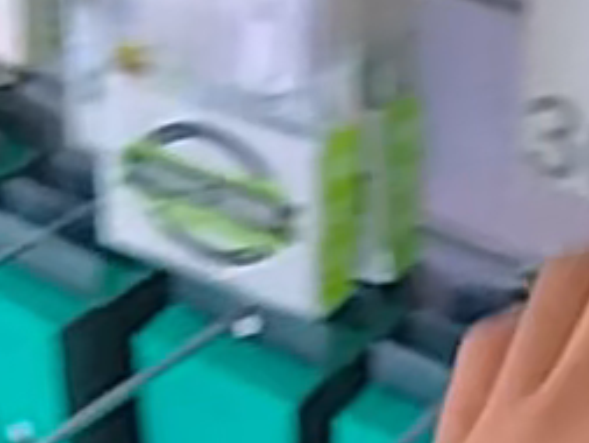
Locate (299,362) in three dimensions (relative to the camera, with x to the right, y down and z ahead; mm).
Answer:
(2, 50, 570)

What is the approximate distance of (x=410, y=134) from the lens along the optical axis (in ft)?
1.569

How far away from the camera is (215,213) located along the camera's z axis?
0.483 metres

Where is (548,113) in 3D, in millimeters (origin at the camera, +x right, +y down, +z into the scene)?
(76, -32, 469)

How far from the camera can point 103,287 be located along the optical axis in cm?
59.3

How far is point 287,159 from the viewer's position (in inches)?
18.06

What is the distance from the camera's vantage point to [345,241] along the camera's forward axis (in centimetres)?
47.4

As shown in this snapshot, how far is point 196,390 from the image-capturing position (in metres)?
0.585

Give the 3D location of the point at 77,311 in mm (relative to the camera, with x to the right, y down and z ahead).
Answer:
(-79, 32, 589)

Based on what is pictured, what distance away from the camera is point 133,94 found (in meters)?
0.481

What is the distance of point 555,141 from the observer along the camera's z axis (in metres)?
0.470

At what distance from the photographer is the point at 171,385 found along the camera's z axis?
596mm
